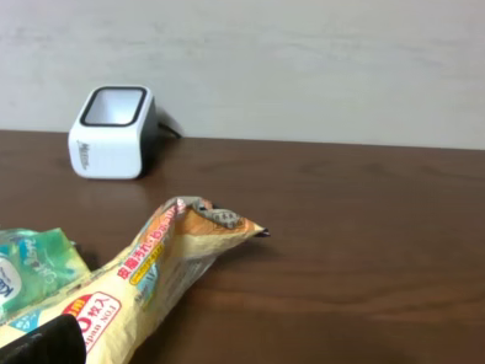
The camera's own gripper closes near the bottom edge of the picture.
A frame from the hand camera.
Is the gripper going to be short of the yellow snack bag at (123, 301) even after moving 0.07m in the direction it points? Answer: yes
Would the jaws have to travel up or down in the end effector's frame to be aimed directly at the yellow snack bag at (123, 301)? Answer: In the tool frame, pointing straight at the yellow snack bag at (123, 301) requires the gripper to move down.
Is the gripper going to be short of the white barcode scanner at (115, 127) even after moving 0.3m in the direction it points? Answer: yes
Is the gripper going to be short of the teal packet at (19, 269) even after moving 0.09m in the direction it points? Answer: yes
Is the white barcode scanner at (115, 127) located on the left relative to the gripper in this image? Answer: yes
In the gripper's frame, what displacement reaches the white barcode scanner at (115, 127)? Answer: The gripper should go 20.0cm left, 4.6cm down and 39.8cm forward.
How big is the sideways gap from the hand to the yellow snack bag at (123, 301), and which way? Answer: That's 9.2cm left.
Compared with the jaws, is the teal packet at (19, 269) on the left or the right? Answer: It's left for the teal packet at (19, 269).
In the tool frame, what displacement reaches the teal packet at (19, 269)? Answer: In the end effector's own frame, reaching the teal packet at (19, 269) takes a move of 18.9cm left, 9.3cm down and 16.6cm forward.
